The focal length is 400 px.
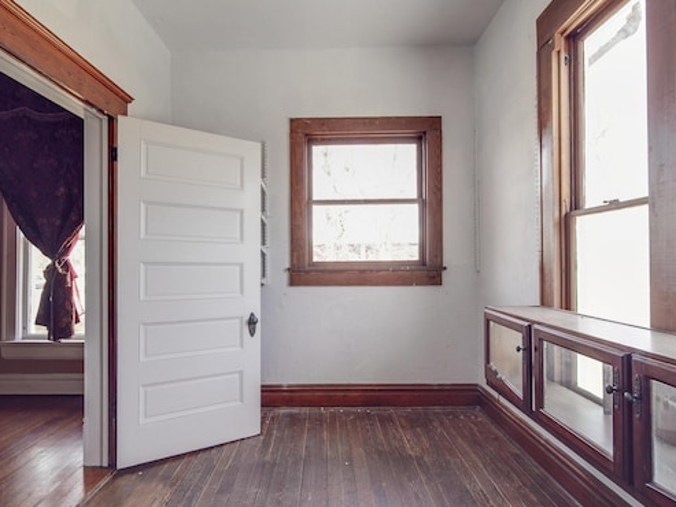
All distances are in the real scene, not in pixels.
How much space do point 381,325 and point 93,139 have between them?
2.38 meters

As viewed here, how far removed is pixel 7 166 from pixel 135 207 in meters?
1.68

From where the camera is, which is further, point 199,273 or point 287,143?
point 287,143

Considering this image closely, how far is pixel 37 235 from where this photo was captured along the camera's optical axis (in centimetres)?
322

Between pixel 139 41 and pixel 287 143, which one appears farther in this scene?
pixel 287 143

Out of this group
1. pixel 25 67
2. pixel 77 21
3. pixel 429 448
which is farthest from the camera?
pixel 429 448

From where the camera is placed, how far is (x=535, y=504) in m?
1.91

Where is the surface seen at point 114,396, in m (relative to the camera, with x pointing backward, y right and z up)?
(-2.29, -1.33, -0.85)

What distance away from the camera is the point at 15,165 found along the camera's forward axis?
312cm

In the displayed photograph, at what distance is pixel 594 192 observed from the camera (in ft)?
6.72

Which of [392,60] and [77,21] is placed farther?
[392,60]

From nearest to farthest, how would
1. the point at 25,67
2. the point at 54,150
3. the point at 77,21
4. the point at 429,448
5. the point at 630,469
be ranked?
the point at 630,469 → the point at 25,67 → the point at 77,21 → the point at 429,448 → the point at 54,150

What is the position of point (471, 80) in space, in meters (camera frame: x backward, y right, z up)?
(-3.30, 1.07, 1.40)

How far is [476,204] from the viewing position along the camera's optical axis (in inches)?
128

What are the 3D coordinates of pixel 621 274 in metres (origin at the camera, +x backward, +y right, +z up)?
(-1.83, 1.26, -0.10)

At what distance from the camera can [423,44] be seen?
128 inches

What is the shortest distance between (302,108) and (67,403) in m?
3.19

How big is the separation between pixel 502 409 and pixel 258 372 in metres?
1.72

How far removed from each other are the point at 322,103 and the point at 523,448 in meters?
2.84

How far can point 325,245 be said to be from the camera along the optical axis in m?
3.32

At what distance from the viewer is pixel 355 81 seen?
327cm

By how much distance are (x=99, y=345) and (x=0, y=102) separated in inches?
91.8

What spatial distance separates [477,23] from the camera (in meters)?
3.02
